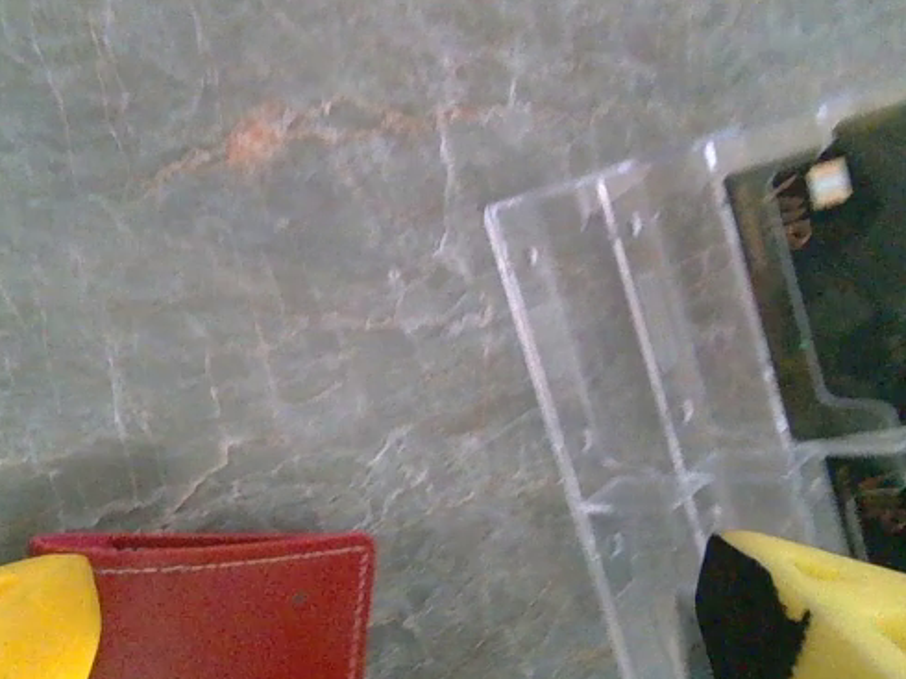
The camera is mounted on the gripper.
Q: Relative to the gripper, how far over to the left or right is the wallet at pixel (233, 633)?
A: Left 1.2 inches
Q: The wallet at pixel (233, 633): how far in front of the fingers, along the direction the hand points?
A: Around 1.2 inches
Q: in my own camera frame should I move up or down so I'm pointing straight at the wallet at pixel (233, 633)
A: Down
